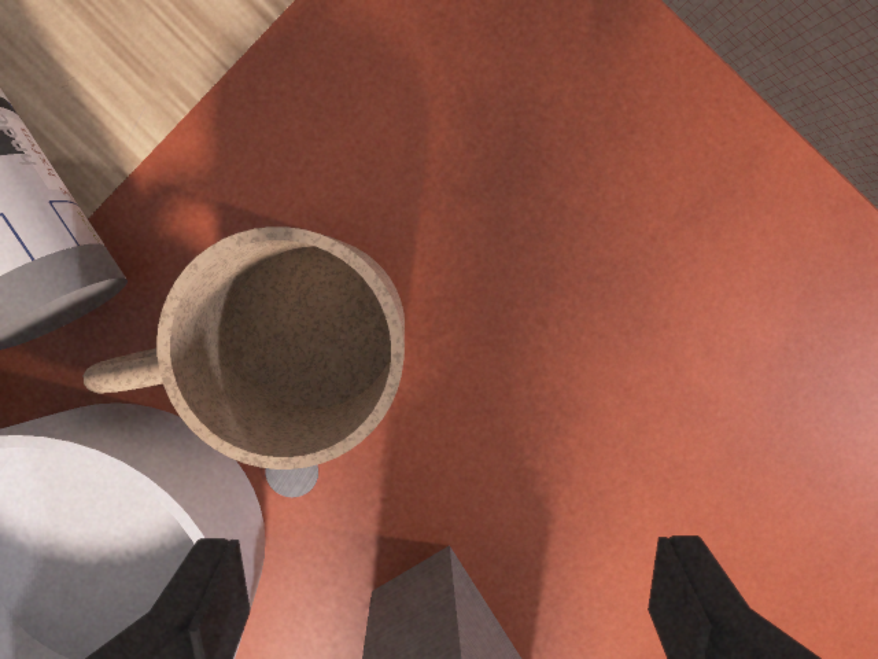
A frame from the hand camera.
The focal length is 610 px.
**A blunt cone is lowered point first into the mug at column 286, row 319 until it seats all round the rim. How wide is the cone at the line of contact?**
around 7.1 centimeters

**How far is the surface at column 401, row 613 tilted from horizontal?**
around 90 degrees

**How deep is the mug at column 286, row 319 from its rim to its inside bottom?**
around 6.4 centimeters

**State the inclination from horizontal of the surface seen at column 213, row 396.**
around 89 degrees

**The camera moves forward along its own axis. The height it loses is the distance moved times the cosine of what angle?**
around 7 degrees

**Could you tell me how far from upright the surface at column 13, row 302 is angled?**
around 83 degrees

